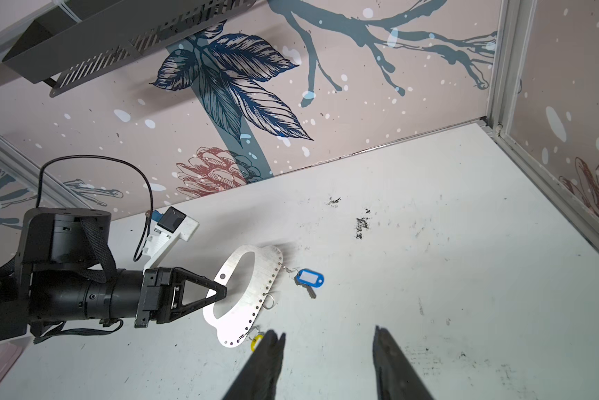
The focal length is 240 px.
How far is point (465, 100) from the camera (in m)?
0.53
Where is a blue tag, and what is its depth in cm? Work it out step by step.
Pixel: (310, 277)
Endpoints: (297, 273), (323, 282)
Size in pixels = √((323 − 297)² + (282 − 273)²) = 28 px
Actual size ≈ 4.7 cm
Depth = focal length × actual size ÷ size in pixels = 240 × 4.7 ÷ 28 = 40.3 cm
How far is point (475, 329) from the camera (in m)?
0.27
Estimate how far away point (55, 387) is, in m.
0.39
